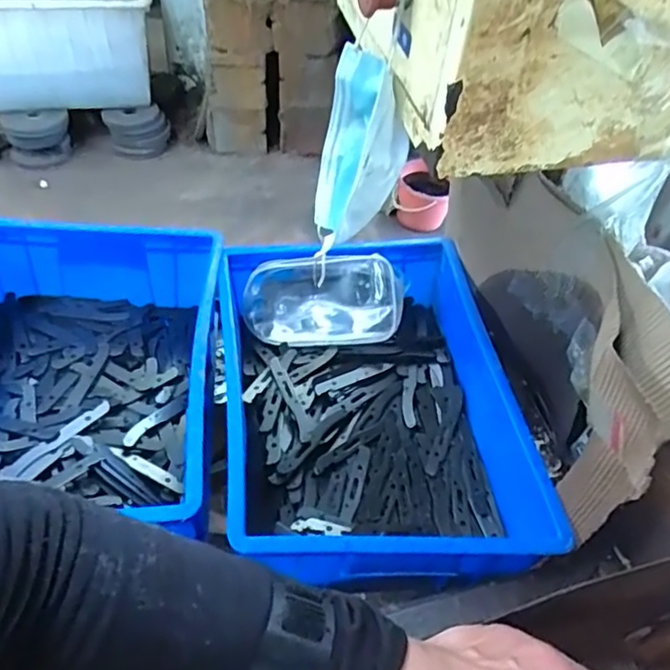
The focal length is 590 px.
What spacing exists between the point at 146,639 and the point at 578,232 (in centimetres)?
44.7

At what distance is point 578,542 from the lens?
1.714 ft

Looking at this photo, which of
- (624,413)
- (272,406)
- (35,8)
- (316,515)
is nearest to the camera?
(624,413)

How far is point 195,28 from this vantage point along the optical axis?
2.119m

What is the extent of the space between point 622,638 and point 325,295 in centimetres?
46.9

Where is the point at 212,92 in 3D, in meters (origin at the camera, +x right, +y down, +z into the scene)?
(-0.401, -0.794, 1.939)

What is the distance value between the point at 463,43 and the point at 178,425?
19.64 inches

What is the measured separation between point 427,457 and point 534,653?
326mm

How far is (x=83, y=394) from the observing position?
0.673 m

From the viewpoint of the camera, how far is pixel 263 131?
2.088 meters

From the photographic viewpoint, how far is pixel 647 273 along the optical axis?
0.488 m

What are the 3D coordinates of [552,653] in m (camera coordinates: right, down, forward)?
(0.124, 0.182, 0.339)

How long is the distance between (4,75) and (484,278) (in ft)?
5.784

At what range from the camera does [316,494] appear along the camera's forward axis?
0.630 meters

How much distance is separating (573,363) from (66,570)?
44.1 centimetres

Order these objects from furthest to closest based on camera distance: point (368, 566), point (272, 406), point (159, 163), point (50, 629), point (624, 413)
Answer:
point (159, 163)
point (272, 406)
point (368, 566)
point (624, 413)
point (50, 629)

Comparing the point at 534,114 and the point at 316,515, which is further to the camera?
the point at 316,515

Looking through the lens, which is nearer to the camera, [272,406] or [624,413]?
[624,413]

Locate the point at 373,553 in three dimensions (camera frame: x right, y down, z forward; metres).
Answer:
(0.032, 0.183, 0.496)

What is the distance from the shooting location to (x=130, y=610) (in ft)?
0.865

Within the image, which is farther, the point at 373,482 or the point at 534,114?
the point at 373,482

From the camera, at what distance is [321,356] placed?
2.399ft

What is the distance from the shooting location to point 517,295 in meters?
0.638
